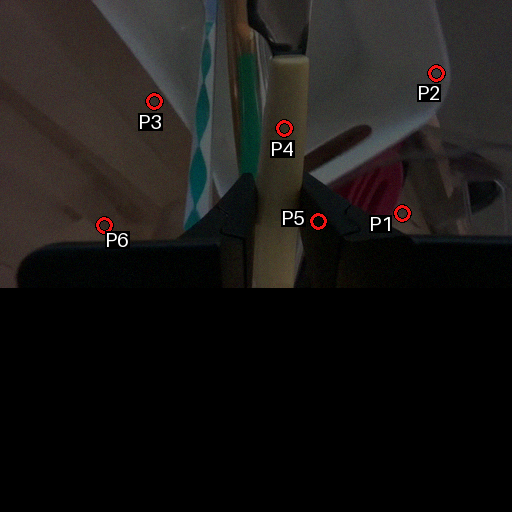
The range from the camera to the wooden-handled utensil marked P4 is 8.2 cm.
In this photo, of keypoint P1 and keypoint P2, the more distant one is keypoint P1.
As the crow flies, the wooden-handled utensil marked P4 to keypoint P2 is 11.1 cm.
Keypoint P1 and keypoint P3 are 27.3 cm apart.
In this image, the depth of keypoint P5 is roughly 7.9 cm.
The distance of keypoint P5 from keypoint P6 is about 22.4 cm.
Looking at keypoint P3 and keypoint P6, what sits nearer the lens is keypoint P3.
